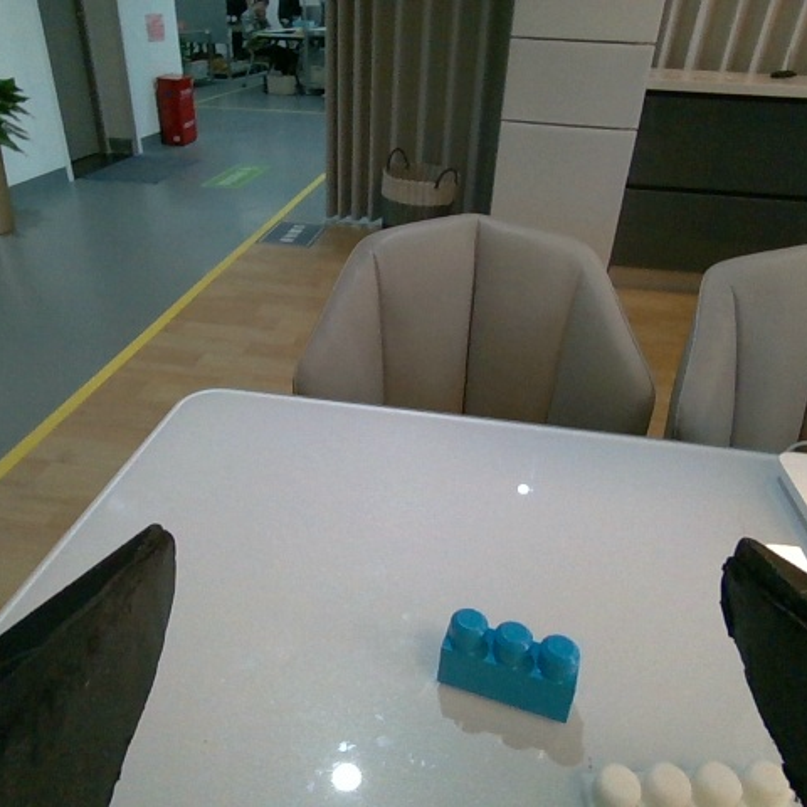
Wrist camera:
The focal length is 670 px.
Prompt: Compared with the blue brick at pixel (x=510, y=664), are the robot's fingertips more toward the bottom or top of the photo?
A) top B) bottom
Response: A

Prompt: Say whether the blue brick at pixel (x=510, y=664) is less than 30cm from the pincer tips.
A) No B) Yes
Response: A

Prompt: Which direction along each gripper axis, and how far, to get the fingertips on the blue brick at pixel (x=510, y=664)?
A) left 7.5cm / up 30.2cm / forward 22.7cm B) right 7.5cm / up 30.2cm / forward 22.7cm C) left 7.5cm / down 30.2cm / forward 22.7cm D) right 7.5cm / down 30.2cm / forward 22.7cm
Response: D

